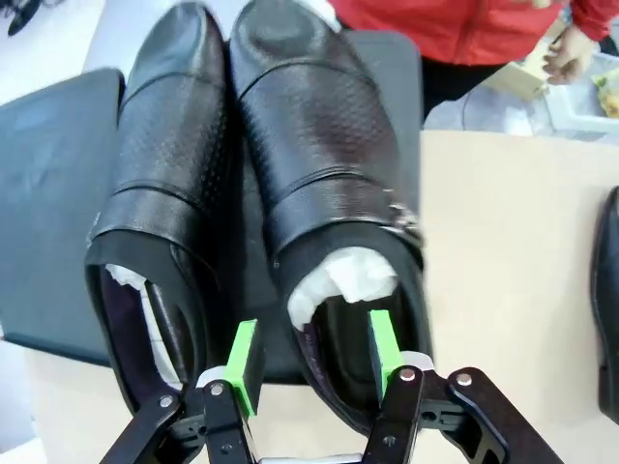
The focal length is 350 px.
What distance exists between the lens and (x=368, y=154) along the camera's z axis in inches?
6.38

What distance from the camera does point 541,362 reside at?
0.964ft

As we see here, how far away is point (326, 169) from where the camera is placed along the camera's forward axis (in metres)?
0.15

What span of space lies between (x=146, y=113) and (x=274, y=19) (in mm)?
94

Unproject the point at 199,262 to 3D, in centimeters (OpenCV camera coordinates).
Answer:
(-5.6, 1.2, 16.9)

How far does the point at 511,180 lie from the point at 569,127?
1.26m

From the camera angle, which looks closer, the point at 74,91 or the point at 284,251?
the point at 284,251

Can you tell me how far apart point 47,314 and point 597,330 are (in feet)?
1.89

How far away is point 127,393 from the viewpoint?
6.90 inches

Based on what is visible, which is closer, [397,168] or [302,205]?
[302,205]

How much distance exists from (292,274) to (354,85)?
10.8cm

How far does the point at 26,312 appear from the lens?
0.27m

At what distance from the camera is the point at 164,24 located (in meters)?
0.19

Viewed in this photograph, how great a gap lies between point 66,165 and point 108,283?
5.22 inches

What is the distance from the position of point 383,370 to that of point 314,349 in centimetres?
7.6

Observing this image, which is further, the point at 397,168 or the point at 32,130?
the point at 32,130

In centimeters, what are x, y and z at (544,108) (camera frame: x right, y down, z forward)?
(95.3, -53.1, 115.4)

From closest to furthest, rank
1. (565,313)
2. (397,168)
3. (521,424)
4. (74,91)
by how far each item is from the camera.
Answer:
1. (521,424)
2. (397,168)
3. (74,91)
4. (565,313)

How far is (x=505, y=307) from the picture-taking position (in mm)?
303

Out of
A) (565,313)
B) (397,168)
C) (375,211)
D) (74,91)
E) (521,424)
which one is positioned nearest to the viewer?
(521,424)

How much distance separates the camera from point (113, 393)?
0.33 m

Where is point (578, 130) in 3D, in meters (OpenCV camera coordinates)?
(1.125, -0.451, 1.128)

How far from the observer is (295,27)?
0.18 metres
